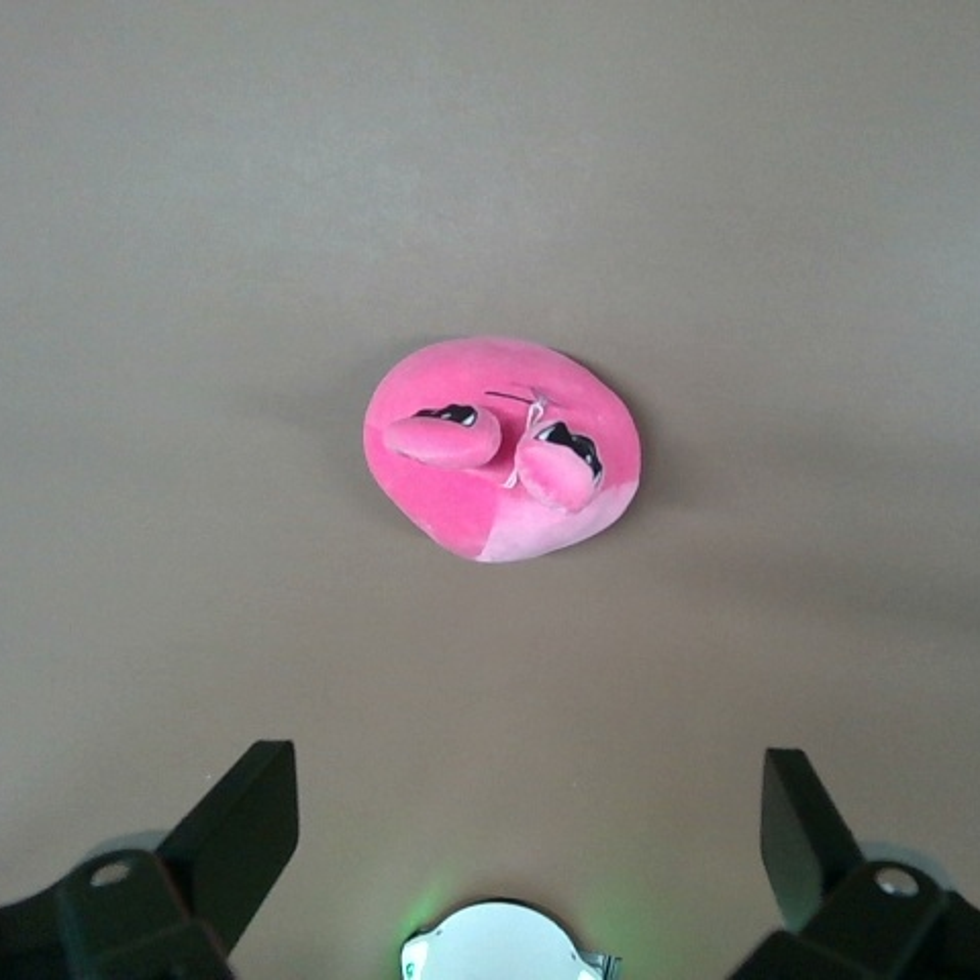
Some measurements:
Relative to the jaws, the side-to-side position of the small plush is 3 centimetres left.
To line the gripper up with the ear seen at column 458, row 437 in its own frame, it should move 5 centimetres left and 7 centimetres up.
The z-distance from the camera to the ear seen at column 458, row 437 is 41 centimetres.
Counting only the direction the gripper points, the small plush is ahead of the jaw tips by 30 centimetres.
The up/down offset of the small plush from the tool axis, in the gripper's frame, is 7 centimetres up.
